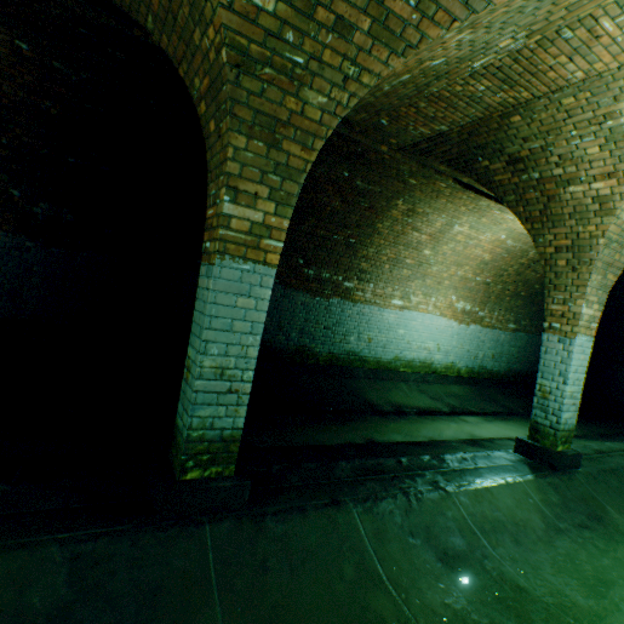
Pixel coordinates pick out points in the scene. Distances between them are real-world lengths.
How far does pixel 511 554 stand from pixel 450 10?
14.8 feet

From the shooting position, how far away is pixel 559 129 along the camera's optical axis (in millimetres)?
4408

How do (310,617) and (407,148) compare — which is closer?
(310,617)

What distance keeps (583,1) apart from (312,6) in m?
2.19

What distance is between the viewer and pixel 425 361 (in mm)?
10844

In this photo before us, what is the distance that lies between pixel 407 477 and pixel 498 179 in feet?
14.3

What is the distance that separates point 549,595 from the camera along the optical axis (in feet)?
10.4

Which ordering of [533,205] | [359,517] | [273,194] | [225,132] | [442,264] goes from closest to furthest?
[225,132] → [273,194] → [359,517] → [533,205] → [442,264]

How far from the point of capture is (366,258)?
30.5ft

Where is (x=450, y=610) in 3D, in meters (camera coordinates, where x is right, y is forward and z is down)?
(1.00, 2.82, 2.14)

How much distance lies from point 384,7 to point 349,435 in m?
5.88

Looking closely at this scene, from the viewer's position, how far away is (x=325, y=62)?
2.64 meters

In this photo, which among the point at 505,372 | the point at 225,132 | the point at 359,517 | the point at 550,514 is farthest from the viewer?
the point at 505,372

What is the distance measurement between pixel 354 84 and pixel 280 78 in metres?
0.56

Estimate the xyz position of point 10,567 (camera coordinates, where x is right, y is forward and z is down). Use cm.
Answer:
(-163, 223, 138)

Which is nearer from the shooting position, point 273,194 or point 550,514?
point 273,194

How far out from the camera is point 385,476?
4.09 meters

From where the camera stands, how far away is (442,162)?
6.01m

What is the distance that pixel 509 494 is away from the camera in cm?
432

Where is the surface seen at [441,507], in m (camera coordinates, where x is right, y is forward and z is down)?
(1.27, 3.79, 1.89)

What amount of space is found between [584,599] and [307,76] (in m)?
4.66

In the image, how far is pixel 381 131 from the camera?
225 inches
